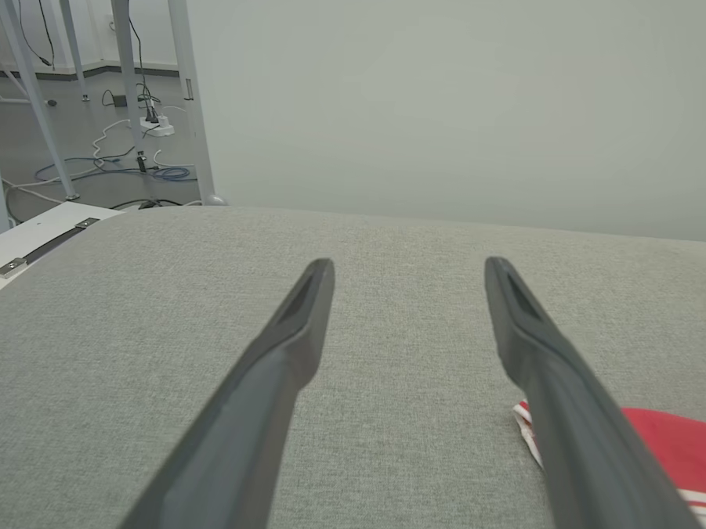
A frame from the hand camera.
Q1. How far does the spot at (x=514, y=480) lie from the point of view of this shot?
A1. 218 mm

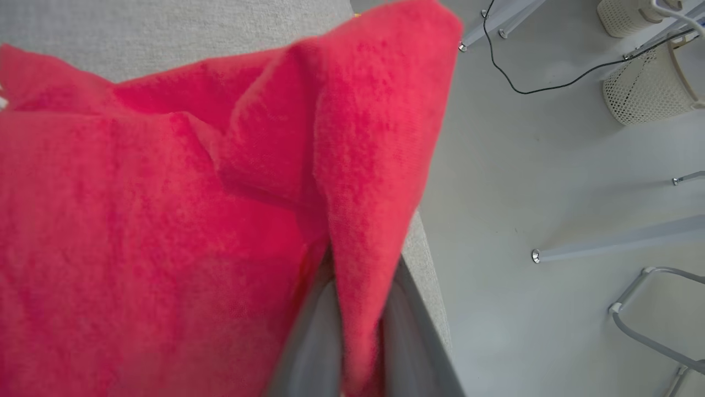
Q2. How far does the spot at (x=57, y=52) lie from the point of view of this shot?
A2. 128 mm

